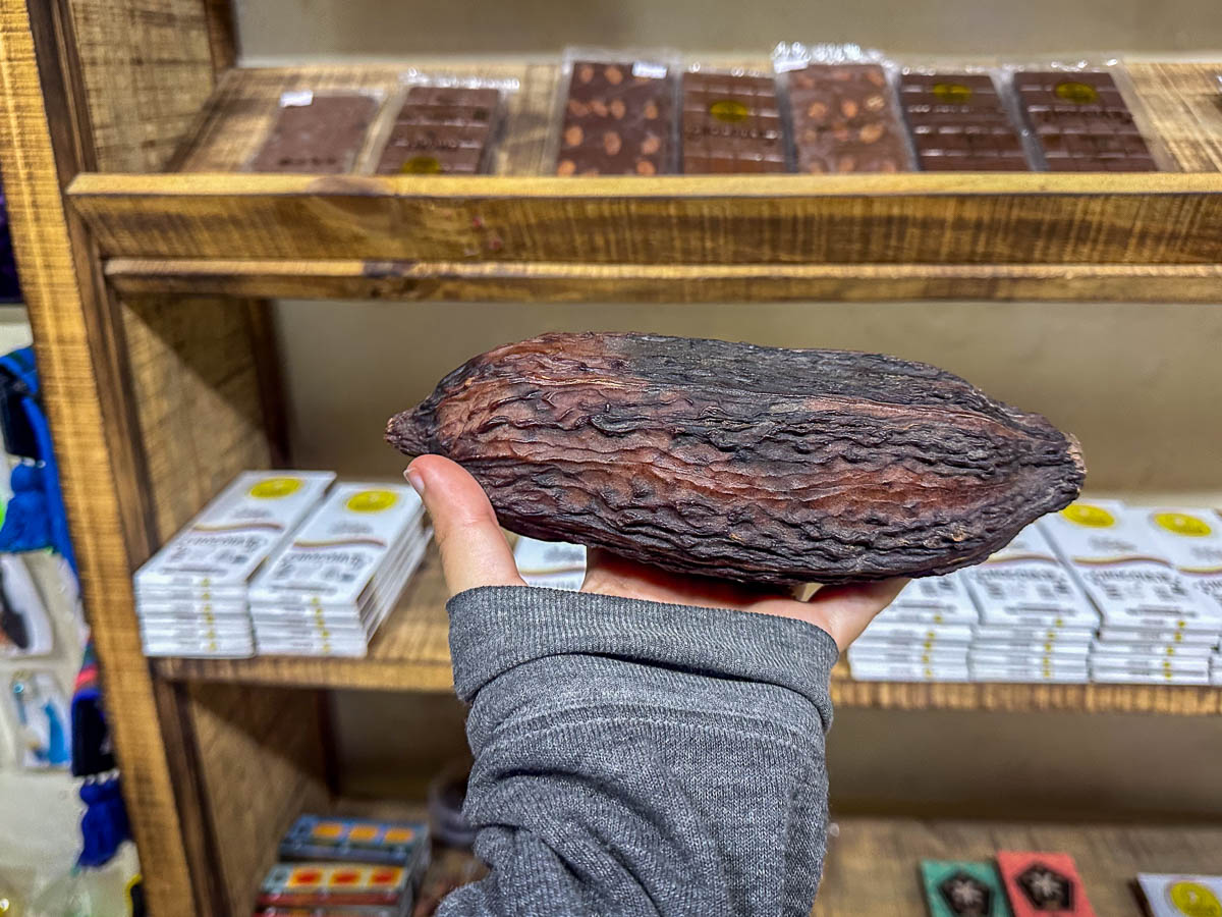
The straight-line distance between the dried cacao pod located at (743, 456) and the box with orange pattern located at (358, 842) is 33 cm.
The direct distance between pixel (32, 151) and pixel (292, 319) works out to 17 cm.
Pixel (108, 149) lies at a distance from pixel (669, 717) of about 28 cm.
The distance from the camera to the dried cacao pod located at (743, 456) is 35 cm.
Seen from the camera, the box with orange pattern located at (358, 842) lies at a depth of 59 cm.
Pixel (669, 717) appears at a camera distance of 32 cm.
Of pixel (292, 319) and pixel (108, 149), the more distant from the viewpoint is pixel (292, 319).
